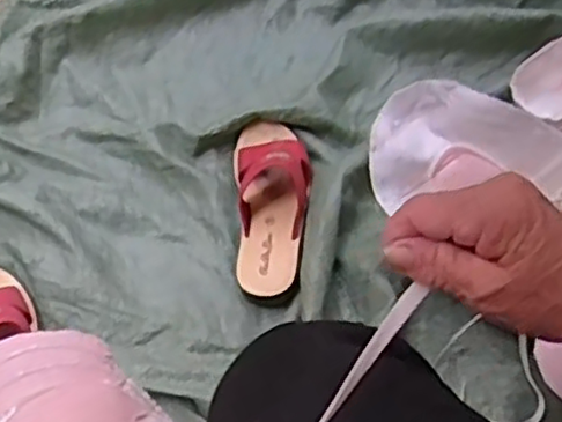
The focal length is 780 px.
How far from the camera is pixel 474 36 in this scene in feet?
3.32

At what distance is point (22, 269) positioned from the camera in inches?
33.41

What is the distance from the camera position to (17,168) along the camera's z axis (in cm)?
91.2

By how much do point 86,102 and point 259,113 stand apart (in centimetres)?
22.5

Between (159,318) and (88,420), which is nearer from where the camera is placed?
(88,420)

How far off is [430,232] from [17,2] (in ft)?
2.81

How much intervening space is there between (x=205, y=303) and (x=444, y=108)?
328mm

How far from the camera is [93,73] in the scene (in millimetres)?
996

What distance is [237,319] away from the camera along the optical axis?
843mm

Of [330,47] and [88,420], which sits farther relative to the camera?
[330,47]

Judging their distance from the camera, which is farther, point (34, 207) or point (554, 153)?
point (34, 207)

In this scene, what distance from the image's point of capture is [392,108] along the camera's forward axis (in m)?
0.80

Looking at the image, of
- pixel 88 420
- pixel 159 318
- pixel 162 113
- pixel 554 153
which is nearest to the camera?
pixel 88 420

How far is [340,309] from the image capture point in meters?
0.86

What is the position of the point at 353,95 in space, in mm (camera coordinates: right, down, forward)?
(91, -146, 989)

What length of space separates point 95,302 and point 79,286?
2.6 centimetres

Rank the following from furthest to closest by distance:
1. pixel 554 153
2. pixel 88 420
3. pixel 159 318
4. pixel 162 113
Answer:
1. pixel 162 113
2. pixel 159 318
3. pixel 554 153
4. pixel 88 420

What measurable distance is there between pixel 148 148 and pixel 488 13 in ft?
1.51

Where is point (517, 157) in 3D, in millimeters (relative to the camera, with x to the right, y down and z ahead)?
(230, -52, 764)

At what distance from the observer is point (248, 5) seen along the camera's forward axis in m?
1.05

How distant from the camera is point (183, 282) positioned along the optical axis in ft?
2.86

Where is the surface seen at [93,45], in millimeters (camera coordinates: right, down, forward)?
(-241, -212, 1005)

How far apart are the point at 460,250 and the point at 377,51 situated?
69.4 cm
